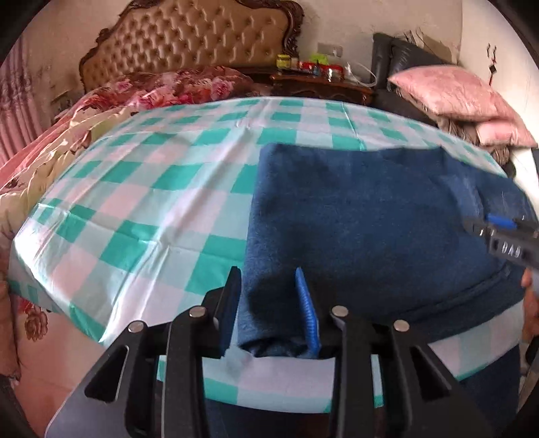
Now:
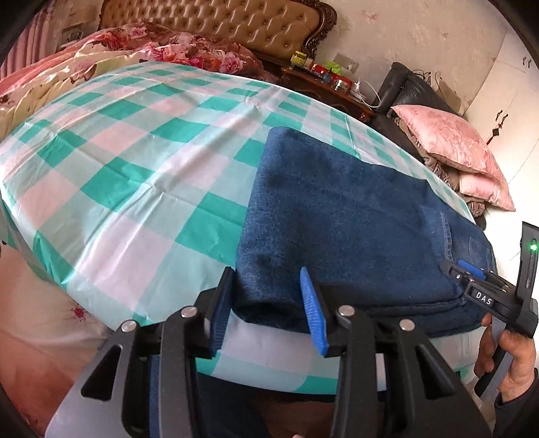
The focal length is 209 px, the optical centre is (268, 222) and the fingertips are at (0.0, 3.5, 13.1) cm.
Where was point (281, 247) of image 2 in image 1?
[280, 276]
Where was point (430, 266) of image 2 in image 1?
[463, 245]
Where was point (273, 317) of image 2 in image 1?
[282, 346]
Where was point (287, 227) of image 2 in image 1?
[285, 254]
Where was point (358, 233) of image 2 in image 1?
[371, 236]
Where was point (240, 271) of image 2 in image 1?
[243, 309]
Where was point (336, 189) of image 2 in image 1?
[338, 193]
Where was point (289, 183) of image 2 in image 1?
[284, 204]
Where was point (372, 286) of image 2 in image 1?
[394, 292]
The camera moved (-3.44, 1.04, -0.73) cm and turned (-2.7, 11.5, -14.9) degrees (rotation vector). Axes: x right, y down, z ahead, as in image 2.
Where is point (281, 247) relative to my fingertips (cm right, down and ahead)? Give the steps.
Match in image 1: (280, 276)
Lens distortion: small
Corrected for the turn = (280, 276) rotated by (2.7, -11.5, 14.9) degrees = (225, 262)
Shift in x = 225 - 281 = -56 px
Pixels from centre = 225 - 268 = -43 px
Depth = (focal length · move right - pixels from centre · move ahead) / shift = (209 · (-3.44) - (-43) · (-0.73)) / (-56) = (-718.96 - 31.39) / (-56) = -750.35 / (-56) = 13.4 cm
Right of the camera = (x - centre x) · depth / focal length = (281 - 268) · 13.4 / 209 = 0.8 cm
Down from the camera = (y - centre y) · depth / focal length = (247 - 222) · 13.4 / 209 = 1.6 cm
From the fingertips = (right, down, depth) - fingertips = (0.8, 1.6, 13.4) - (0.0, 3.5, 13.1) = (0.8, -1.9, 0.3) cm
Between the fingers? maybe
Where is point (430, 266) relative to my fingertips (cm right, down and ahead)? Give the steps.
Match in image 1: (463, 245)
Lens distortion: too large to triangulate
Depth ≈ 18.7 cm
Right of the camera ≈ 19.1 cm
Down from the camera ≈ 5.1 cm
From the fingertips = (right, down, depth) - fingertips = (19.1, 5.1, 18.7) - (0.0, 3.5, 13.1) = (19.1, 1.6, 5.6) cm
Between the fingers? no
